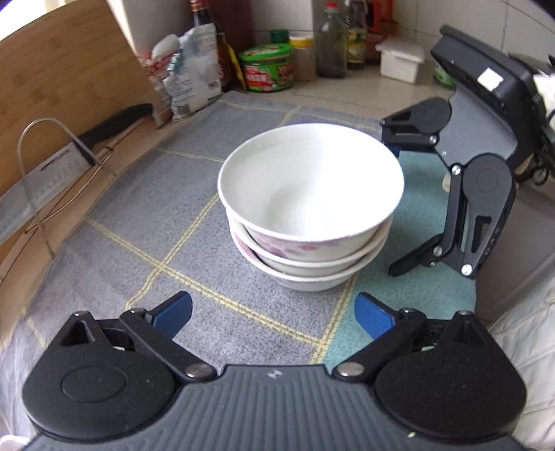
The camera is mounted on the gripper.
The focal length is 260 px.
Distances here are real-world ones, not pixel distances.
**Question:** What is the direct line distance between the spot at (186, 114) and the spot at (296, 218)? No need to be exact.
**Answer:** ~35 cm

**Question:** Determine the distance from the green tub located at (267, 69) to the grey checked cloth located at (146, 194). No need to be exact.
**Answer:** ~31 cm

**Question:** The green tub located at (267, 69) is it farther from camera than the grey checked cloth located at (146, 194)? Write 1 for yes and 0 for no.
**Answer:** 1

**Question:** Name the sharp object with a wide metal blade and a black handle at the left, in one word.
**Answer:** Knife

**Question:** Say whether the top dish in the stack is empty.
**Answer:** Yes, the top dish in the stack is empty.

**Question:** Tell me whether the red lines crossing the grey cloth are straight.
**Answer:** The straight lines crossing the grey cloth are yellow, not red.

